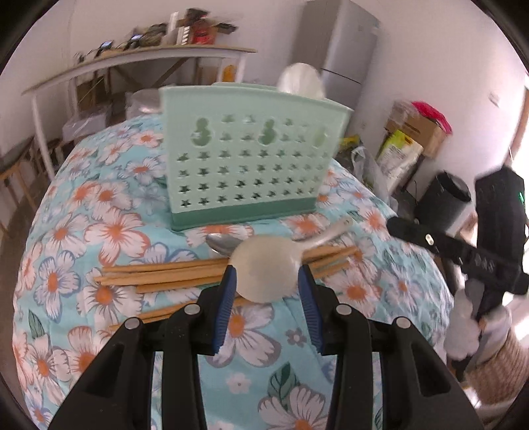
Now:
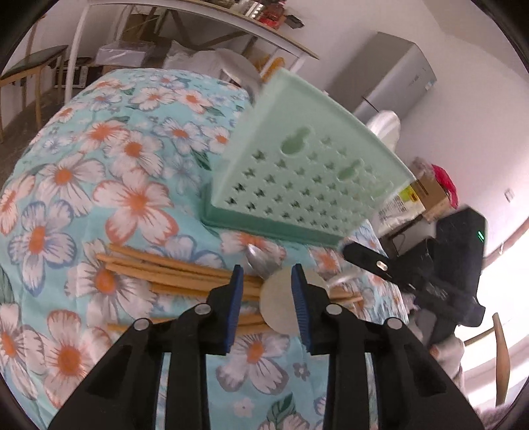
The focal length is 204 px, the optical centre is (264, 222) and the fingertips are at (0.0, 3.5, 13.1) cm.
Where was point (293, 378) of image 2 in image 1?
[287, 347]
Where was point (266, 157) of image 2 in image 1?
[188, 156]
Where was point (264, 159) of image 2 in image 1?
[188, 158]
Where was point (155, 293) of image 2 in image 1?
[141, 294]
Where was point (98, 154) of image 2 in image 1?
[81, 209]
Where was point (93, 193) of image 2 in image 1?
[84, 237]
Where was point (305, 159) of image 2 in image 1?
[220, 142]
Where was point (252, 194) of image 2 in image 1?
[198, 190]
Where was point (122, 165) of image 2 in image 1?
[100, 210]
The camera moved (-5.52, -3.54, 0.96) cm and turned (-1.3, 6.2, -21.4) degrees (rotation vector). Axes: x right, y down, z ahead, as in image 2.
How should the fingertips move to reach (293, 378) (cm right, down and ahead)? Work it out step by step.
Same point in image 1: (287, 347)
Lens distortion: too large to triangulate
Depth by eye ≈ 12.8 cm
Right of the camera ≈ 2.4 cm
Down from the camera ≈ 12.6 cm
From the fingertips = (right, down, depth) - fingertips = (2.4, 12.6, 12.8) - (0.0, 3.5, 13.1) = (2.4, 9.1, -0.3) cm
Would the fingertips close on that exact spot? no
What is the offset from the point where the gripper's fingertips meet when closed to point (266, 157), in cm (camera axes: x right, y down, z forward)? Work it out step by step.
Same point in image 1: (188, 156)
Lens distortion: small
Without the rotation = (188, 156) rotated by (1.3, -6.2, 21.4) degrees = (194, 120)
Shift in x = 194 - 266 = -72 px
Pixels from centre = 194 - 264 = -70 px
Depth = (focal length · move right - pixels from centre · move ahead) / shift = (204 · (-5.52) - (-70) · 0.96) / (-72) = (-1126.08 - (-67.2)) / (-72) = -1058.88 / (-72) = 14.7 cm
Right of the camera ≈ 0.2 cm
Down from the camera ≈ -4.9 cm
From the fingertips = (right, down, depth) - fingertips = (0.2, -4.9, 14.7) - (0.0, 3.5, 13.1) = (0.2, -8.4, 1.6) cm
Would the fingertips close on that exact spot? no
